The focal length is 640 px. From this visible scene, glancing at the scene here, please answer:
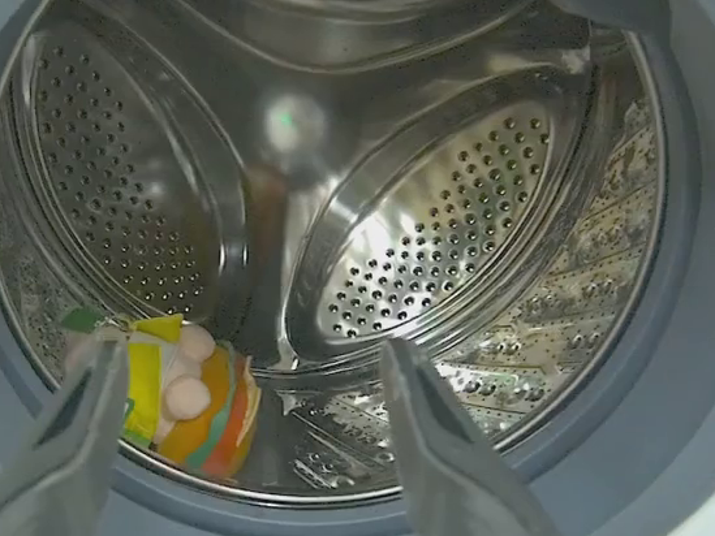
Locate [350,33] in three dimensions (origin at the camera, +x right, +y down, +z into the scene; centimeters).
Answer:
(-0.8, -19.4, 55.1)

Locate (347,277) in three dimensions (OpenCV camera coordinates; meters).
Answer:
(-0.013, 0.011, 0.647)

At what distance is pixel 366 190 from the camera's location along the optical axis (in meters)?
0.61

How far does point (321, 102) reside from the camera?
0.57 meters

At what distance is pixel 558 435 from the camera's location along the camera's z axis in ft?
1.06

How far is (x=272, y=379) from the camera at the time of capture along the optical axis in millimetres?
663

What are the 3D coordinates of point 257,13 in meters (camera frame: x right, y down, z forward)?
(-0.085, -0.210, 0.537)

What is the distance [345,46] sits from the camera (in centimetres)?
55.5

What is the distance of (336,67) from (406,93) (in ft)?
0.21

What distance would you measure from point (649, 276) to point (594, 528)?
0.368ft

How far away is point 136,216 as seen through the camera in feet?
1.96

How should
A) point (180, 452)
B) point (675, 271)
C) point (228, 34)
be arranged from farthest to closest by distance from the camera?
point (228, 34)
point (180, 452)
point (675, 271)

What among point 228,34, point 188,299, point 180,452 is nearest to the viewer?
point 180,452

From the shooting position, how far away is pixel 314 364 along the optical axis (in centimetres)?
67.8

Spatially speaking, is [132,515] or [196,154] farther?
[196,154]

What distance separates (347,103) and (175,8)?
0.16 m

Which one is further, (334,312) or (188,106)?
(334,312)

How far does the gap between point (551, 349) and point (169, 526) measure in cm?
34.6

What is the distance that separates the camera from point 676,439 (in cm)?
26.5

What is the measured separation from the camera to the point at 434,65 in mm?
571

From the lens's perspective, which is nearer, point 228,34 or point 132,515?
point 132,515

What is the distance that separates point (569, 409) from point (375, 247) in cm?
33.3

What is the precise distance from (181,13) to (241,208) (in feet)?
0.58
